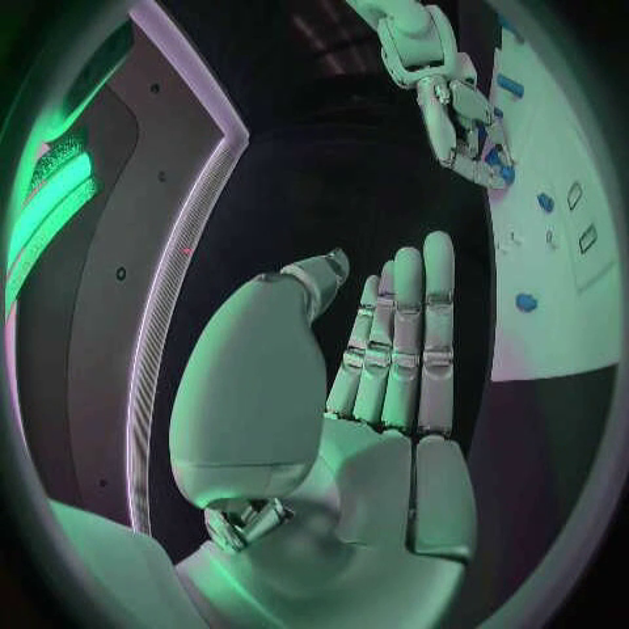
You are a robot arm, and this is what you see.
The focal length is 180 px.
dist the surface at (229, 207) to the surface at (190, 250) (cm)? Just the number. 37.5
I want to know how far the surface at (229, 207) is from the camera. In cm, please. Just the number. 100.4
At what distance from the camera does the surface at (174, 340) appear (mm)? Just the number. 917
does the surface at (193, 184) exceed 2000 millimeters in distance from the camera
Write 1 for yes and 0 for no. 0
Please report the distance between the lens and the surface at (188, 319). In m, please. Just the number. 0.903
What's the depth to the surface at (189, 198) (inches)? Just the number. 37.8
